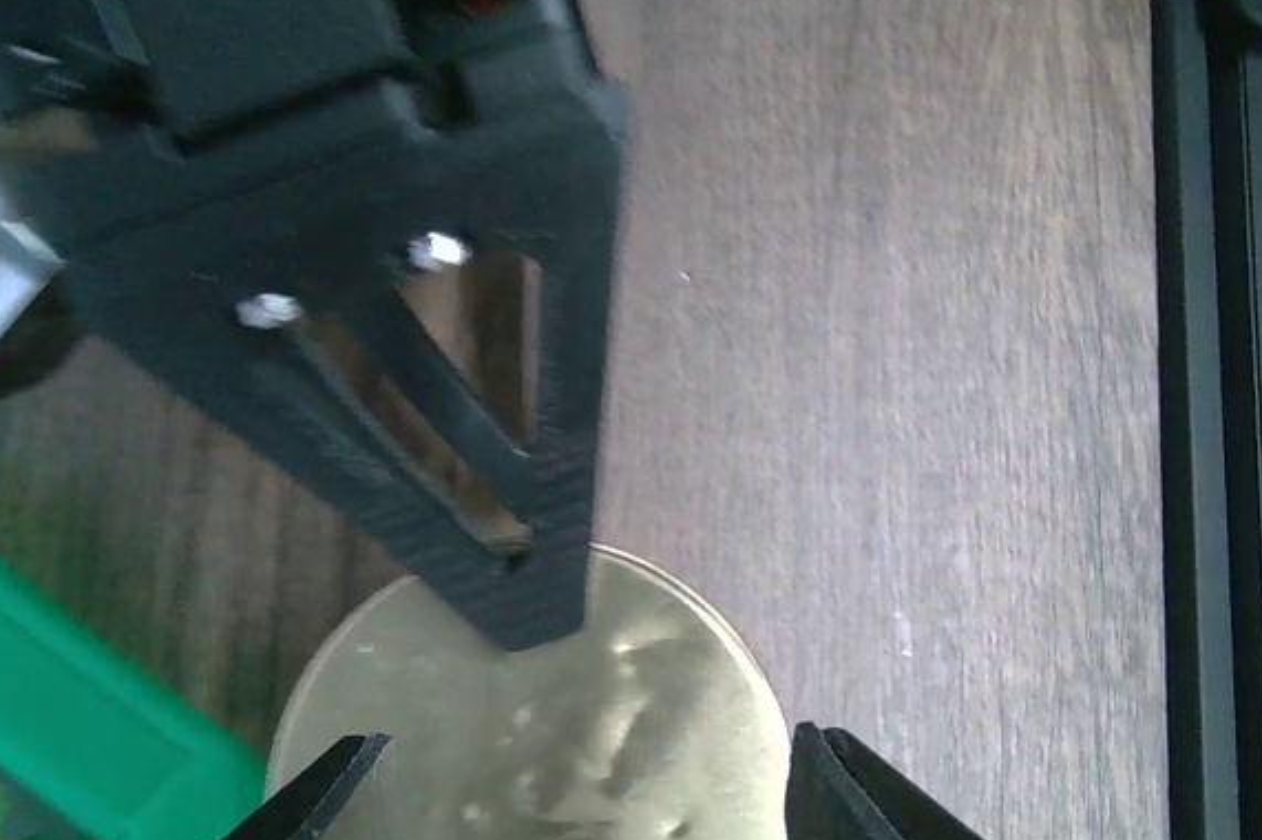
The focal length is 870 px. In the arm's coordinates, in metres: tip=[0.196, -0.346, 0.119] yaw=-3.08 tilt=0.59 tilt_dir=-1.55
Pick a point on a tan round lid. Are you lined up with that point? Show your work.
Tan round lid: at (571, 821)
Where the gripper would land: (591, 728)
Gap right in the image ≈ -0.004 m
Gap up in the image ≈ -0.015 m
Image right, in the arm's axes = (cos(yaw), sin(yaw)) = (cos(-3.08), sin(-3.08)) = (-0.998, -0.062)
Image up, in the arm's axes = (-sin(yaw), cos(yaw)) = (0.062, -0.998)
Move = gap right · image right + gap up · image up = -0.004 · (-0.998, -0.062) + (-0.015) · (0.062, -0.998) = (0.003, 0.015) m
Target = tip + move = (0.196, -0.346) + (0.003, 0.015) = (0.199, -0.331) m
Distance to move = √(0.003² + 0.015²) = 0.015 m
Lined up (within 0.02 m)? 0.015 < 0.02, so yes
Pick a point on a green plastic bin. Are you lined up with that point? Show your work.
Green plastic bin: at (104, 743)
Where the gripper would land: (591, 728)
Gap right in the image ≈ -0.092 m
Gap up in the image ≈ -0.006 m
Image right, in the arm's axes = (cos(yaw), sin(yaw)) = (cos(-3.08), sin(-3.08)) = (-0.998, -0.062)
Image up, in the arm's axes = (-sin(yaw), cos(yaw)) = (0.062, -0.998)
Move = gap right · image right + gap up · image up = -0.092 · (-0.998, -0.062) + (-0.006) · (0.062, -0.998) = (0.091, 0.012) m
Target = tip + move = (0.196, -0.346) + (0.091, 0.012) = (0.287, -0.334) m
Distance to move = √(0.091² + 0.012²) = 0.092 m
Lined up (within 0.02 m)? 0.092 ≥ 0.02, so no
